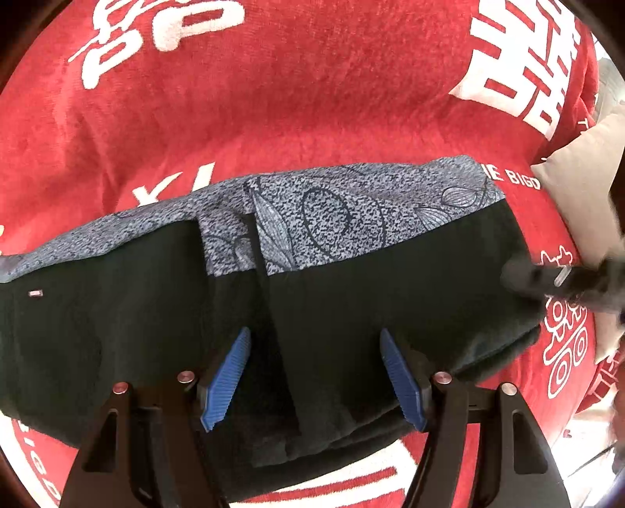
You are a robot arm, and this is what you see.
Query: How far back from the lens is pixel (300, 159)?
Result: The camera is 7.8 inches from pixel (300, 159).
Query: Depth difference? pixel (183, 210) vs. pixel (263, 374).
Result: Around 1.2 inches, I think.
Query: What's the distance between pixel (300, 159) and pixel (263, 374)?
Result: Around 6.8 inches, point to point.
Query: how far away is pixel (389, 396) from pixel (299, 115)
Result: ~9.0 inches
